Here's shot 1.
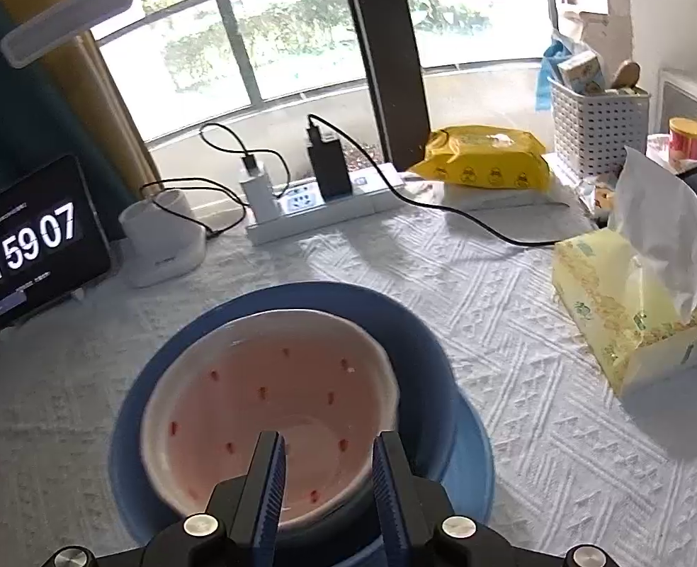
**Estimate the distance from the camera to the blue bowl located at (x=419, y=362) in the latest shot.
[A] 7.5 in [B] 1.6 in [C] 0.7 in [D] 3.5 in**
A

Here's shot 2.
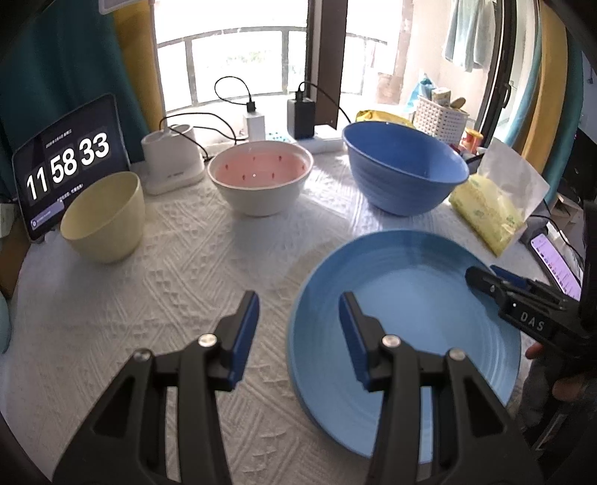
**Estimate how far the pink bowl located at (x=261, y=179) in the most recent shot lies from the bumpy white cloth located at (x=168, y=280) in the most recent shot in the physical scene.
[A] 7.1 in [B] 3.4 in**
A

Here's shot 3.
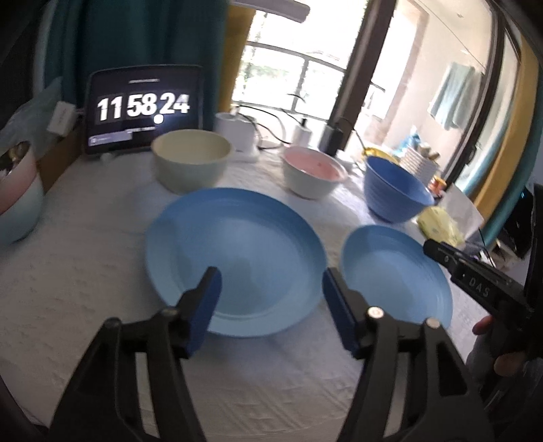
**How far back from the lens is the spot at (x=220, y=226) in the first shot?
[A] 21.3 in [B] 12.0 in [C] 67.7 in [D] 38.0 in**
A

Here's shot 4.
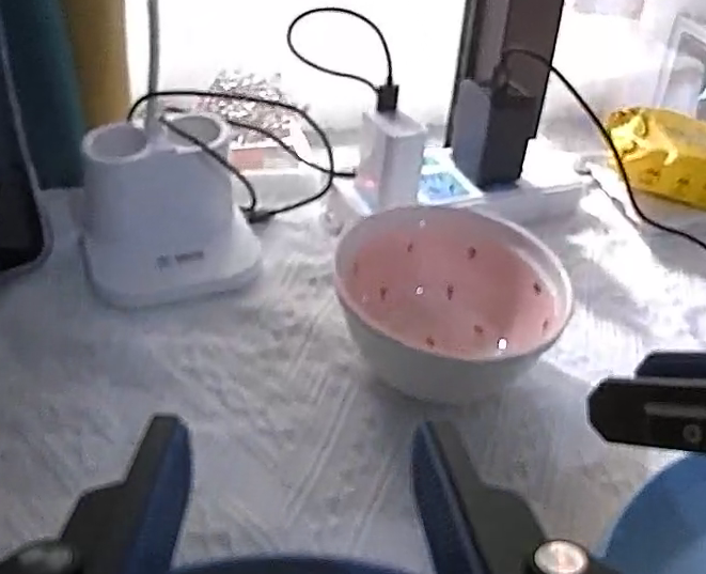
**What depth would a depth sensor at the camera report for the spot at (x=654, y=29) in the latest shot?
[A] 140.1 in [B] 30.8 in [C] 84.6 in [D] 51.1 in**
C

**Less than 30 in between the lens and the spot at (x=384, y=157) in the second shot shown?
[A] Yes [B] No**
A

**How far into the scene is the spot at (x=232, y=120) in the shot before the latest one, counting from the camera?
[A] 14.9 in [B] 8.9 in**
A

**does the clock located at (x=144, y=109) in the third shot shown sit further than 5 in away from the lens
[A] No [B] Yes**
B

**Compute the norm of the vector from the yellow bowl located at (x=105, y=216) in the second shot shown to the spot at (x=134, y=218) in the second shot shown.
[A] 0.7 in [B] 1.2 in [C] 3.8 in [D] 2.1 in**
C

